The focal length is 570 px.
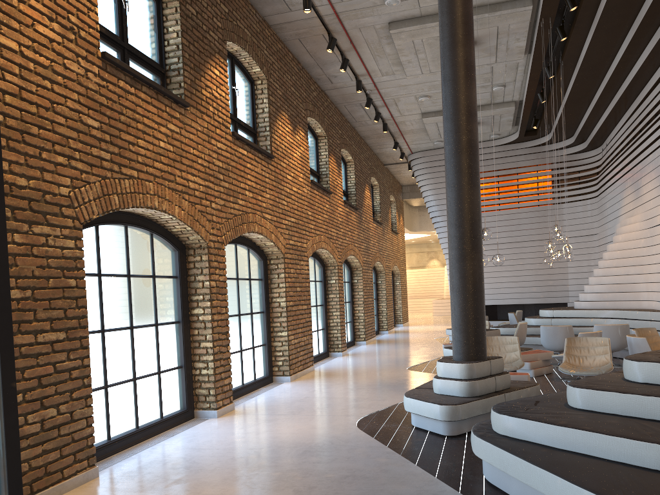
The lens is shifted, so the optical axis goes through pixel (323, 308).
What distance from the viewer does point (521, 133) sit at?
16629 mm

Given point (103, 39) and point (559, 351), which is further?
point (559, 351)

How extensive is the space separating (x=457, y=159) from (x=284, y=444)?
3.57 m

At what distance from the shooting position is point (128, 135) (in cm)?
567

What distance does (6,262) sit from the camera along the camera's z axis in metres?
2.74

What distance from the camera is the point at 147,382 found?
6.49 meters

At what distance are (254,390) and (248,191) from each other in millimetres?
3189

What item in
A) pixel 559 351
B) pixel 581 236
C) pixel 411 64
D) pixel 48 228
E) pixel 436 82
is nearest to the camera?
pixel 48 228

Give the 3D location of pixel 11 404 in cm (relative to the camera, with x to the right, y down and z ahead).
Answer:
(-151, 46, 275)

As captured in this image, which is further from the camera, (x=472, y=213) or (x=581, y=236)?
(x=581, y=236)

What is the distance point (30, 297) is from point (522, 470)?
3819 mm

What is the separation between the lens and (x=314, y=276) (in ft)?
42.6

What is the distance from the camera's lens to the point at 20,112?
172 inches

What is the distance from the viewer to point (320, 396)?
8.45m

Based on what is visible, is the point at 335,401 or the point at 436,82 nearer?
the point at 335,401

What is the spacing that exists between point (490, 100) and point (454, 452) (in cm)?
1141

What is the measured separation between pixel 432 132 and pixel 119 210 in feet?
40.4

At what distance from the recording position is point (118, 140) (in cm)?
550

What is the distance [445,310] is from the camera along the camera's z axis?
3144cm

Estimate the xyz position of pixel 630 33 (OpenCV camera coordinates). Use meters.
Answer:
(5.20, -4.66, 9.62)

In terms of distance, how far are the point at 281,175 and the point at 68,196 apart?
559 cm

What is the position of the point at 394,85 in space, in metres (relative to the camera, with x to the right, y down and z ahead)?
(1.61, -5.04, 12.81)

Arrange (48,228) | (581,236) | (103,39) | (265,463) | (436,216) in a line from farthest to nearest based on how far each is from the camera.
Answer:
(436,216)
(581,236)
(103,39)
(265,463)
(48,228)
